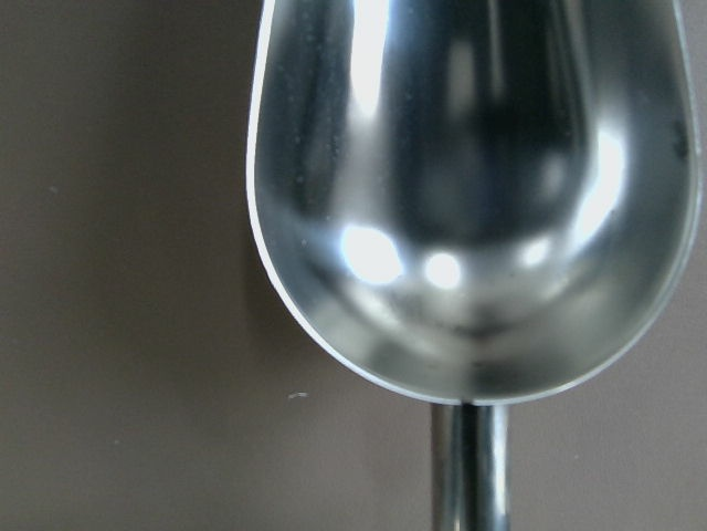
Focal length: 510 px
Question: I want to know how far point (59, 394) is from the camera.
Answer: 6.0 inches

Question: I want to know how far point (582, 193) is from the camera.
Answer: 5.4 inches

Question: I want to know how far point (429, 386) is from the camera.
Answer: 4.7 inches

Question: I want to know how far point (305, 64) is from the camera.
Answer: 5.0 inches

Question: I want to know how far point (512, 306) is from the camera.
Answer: 5.3 inches

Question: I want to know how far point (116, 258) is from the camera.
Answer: 5.7 inches

